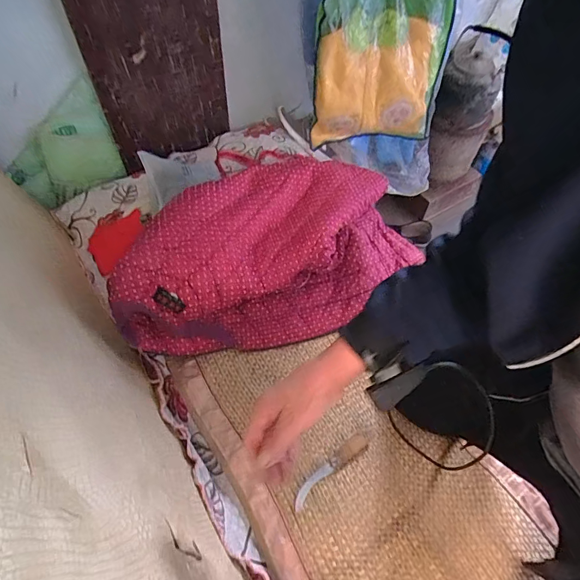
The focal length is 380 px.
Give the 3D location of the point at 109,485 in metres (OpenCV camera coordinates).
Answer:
(-0.188, 0.204, 0.400)

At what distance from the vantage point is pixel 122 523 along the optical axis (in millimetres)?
379

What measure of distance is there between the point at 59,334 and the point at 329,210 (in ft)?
1.668

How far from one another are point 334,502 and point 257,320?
0.333 m

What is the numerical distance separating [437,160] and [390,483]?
993mm

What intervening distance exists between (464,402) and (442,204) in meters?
0.969

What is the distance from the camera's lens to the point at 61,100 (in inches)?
29.90

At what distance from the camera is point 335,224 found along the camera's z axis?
74.0 cm

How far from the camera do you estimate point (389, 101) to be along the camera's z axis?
0.923 m

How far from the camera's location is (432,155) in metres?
1.197

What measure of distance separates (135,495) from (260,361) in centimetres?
32.5

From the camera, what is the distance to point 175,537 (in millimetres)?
439

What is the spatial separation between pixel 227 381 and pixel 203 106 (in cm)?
71.4

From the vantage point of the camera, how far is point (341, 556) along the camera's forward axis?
55.3 centimetres

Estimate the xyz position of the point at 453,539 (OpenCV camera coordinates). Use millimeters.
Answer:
(250, 382, 586)

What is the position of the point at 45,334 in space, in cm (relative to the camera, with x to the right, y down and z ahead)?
(-31.7, 5.8, 49.7)

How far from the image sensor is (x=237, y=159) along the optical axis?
3.208ft

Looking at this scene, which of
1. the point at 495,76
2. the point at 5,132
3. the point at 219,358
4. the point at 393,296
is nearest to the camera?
the point at 393,296

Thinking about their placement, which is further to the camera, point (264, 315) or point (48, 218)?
point (48, 218)

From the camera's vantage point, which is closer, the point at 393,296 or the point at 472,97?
the point at 393,296

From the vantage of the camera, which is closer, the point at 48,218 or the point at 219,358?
the point at 219,358

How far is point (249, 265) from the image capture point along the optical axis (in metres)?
0.688

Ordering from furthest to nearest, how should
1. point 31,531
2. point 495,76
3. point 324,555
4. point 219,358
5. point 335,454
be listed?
point 495,76 > point 219,358 > point 335,454 > point 324,555 > point 31,531
